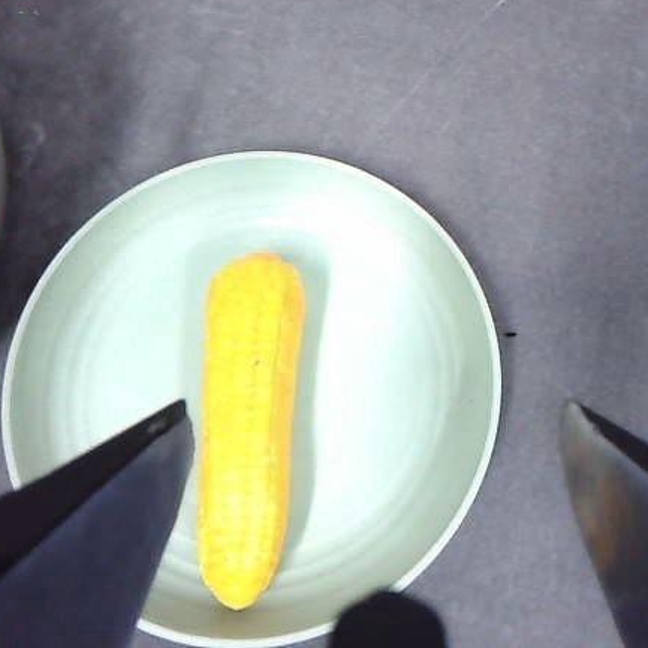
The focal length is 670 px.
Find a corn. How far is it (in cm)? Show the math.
Pixel: (250, 422)
Opposite edges: (240, 610), (258, 253)
Size in pixels = √((258 - 240)² + (610 - 253)²) = 357 px
True size ≈ 13.7 cm
Distance from the camera = focal length × true size / size in pixels = 670 × 13.7 / 357 = 25.7 cm
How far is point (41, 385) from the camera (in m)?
0.282
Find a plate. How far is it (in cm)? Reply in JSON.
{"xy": [409, 377], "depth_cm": 29.7}
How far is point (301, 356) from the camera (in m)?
0.300
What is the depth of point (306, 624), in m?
0.252
